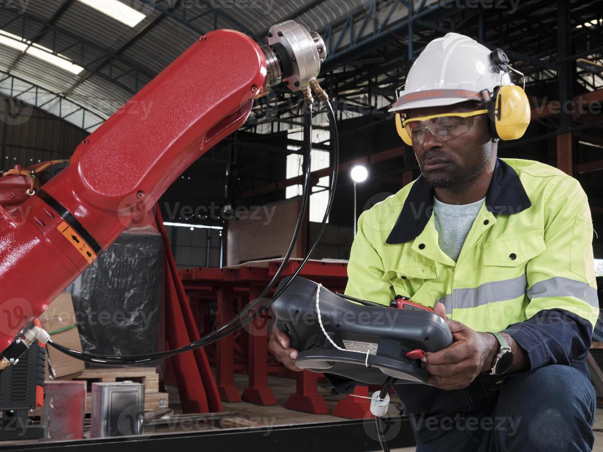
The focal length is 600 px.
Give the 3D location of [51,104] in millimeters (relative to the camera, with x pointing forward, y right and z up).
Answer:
(20153, -8460, 4121)

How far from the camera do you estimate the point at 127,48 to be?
15.8 metres

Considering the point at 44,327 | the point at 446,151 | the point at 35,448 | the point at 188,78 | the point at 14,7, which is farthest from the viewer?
the point at 14,7

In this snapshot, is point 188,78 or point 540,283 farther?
point 540,283

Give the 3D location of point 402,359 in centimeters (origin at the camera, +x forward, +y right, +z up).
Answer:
(126, 21, -28)

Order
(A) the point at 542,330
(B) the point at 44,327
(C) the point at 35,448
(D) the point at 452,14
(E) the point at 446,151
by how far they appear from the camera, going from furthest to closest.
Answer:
(D) the point at 452,14 > (B) the point at 44,327 > (C) the point at 35,448 > (E) the point at 446,151 > (A) the point at 542,330

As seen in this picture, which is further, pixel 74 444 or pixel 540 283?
pixel 74 444

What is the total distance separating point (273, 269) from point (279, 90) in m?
7.82

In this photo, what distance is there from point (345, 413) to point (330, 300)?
15.8 ft

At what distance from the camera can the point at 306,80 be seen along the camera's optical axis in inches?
52.5

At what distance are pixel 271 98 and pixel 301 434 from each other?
11850mm

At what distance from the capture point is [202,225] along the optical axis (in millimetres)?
22158

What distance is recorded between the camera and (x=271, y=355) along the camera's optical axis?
984cm

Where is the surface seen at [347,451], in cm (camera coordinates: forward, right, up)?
(393, 30, -148)

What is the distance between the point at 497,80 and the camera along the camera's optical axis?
182cm

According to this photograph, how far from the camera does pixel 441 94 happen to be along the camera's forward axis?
1756 millimetres

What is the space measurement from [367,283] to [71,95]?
19808mm

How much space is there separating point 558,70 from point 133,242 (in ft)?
26.2

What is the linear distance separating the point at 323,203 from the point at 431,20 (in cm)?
1035

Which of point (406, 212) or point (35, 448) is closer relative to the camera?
point (406, 212)

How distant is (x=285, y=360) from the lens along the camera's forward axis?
148cm

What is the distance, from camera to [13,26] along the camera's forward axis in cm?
1547

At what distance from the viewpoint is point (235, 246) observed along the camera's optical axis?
21790 mm
